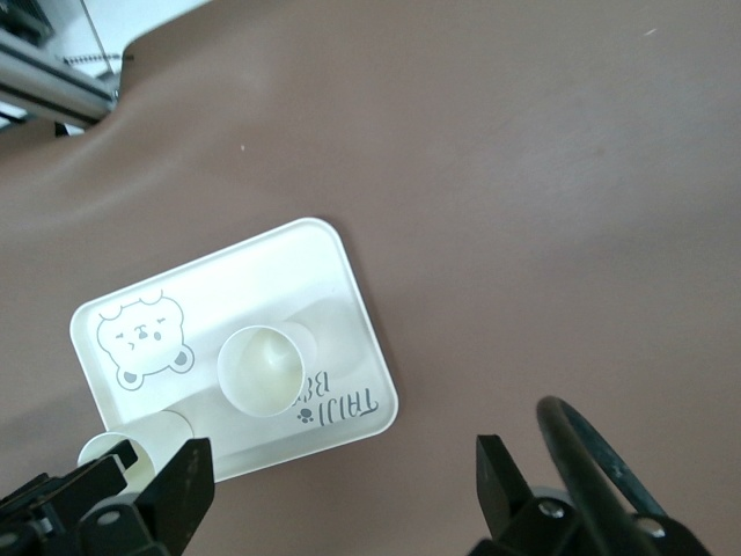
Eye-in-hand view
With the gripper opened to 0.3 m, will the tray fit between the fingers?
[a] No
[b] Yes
[b]
